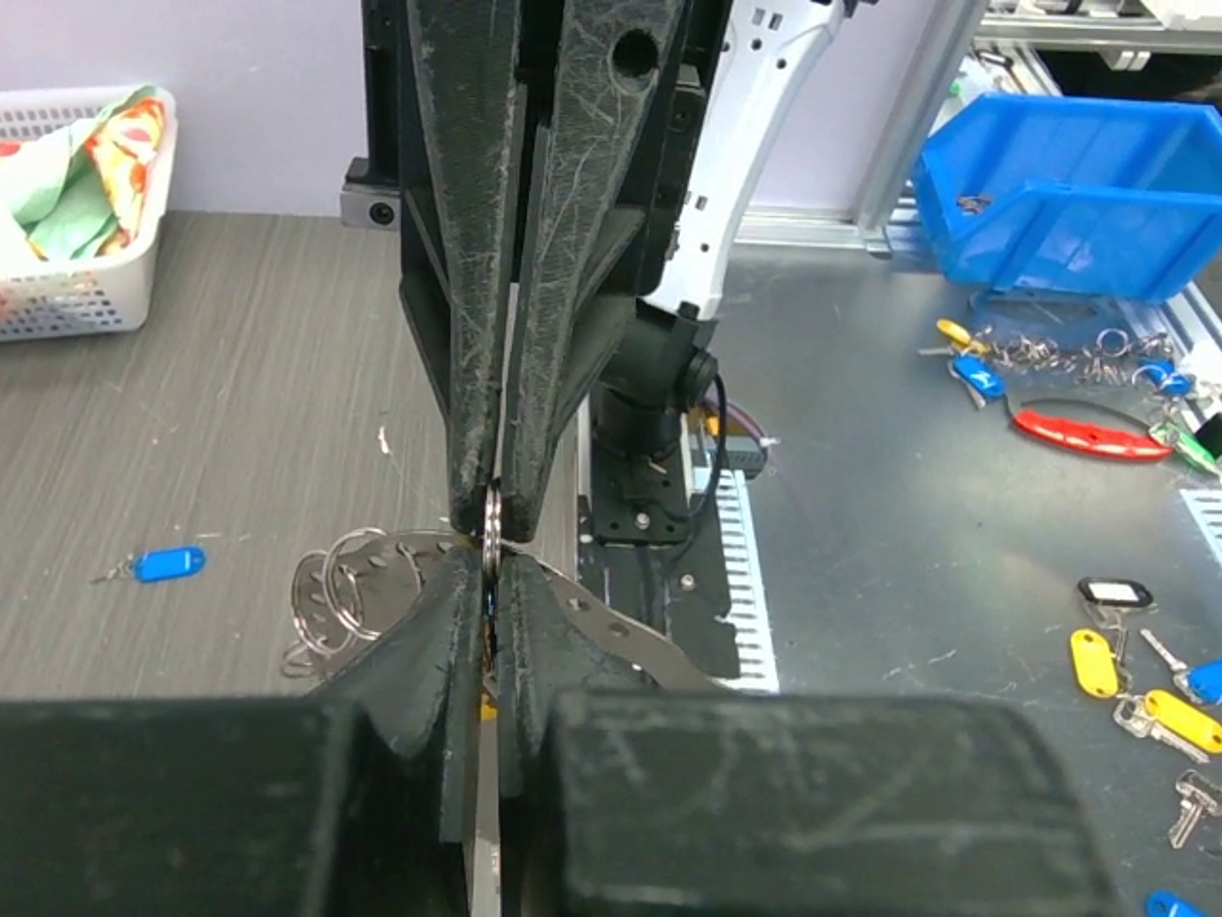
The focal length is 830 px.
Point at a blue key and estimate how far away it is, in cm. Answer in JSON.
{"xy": [163, 564], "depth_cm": 57.8}
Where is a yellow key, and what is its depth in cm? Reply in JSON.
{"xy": [1169, 711], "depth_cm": 51.9}
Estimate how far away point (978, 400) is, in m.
0.69
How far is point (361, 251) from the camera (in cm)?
79.5
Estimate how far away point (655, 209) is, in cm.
18.0
